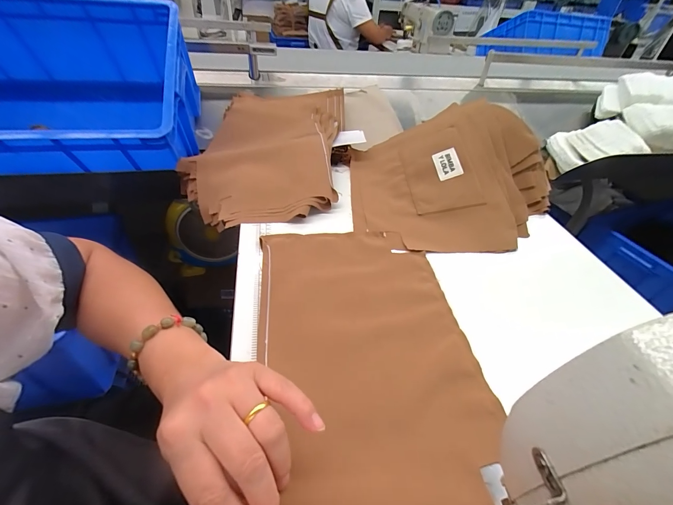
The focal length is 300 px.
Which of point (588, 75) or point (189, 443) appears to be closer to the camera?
point (189, 443)

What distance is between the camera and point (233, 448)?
0.18m

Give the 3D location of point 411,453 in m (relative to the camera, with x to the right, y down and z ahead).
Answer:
(0.063, 0.167, 0.250)

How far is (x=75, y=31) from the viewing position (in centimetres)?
62.9

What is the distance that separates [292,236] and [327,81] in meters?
0.64

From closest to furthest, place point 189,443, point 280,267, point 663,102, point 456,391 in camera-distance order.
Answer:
1. point 189,443
2. point 456,391
3. point 280,267
4. point 663,102

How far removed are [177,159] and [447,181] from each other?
19.93 inches

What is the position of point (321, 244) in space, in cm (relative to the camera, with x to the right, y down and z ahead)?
(-2.2, -1.2, 44.5)

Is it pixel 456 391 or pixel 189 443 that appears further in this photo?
pixel 456 391

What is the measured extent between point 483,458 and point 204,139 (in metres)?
0.80

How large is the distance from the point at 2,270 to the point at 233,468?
23.3 centimetres

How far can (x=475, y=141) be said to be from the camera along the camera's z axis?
1.760ft

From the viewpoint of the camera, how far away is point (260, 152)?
58.3 centimetres

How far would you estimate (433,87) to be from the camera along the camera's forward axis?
0.94 metres

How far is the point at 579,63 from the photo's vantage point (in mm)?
1053

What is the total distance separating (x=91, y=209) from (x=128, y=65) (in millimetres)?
355

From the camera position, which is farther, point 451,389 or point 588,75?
point 588,75

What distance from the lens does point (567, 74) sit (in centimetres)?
102.0

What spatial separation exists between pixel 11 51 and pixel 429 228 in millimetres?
944

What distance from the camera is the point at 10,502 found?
0.767 feet

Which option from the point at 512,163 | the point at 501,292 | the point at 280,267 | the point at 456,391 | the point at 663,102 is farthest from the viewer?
the point at 663,102

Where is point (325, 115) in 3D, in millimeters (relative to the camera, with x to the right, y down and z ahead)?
(-26, -340, 747)

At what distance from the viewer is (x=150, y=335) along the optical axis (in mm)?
270
